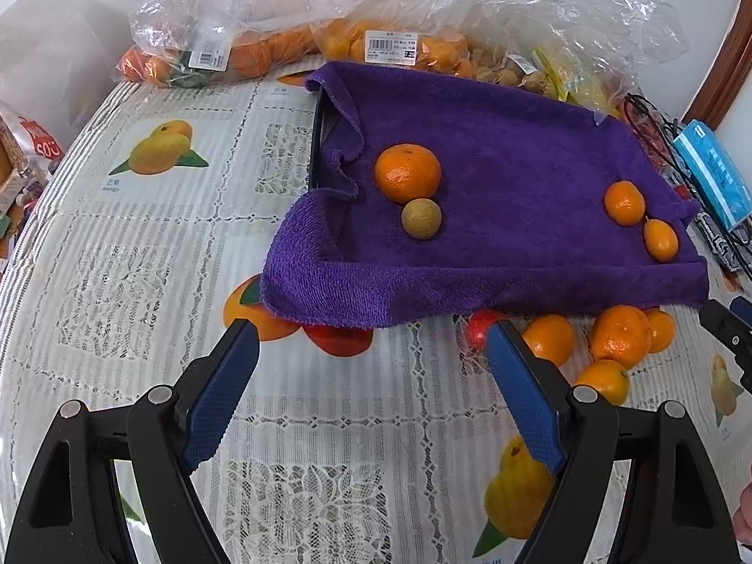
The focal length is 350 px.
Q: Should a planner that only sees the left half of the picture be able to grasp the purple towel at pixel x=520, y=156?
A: no
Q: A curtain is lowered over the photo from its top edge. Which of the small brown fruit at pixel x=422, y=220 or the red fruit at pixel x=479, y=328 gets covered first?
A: the small brown fruit
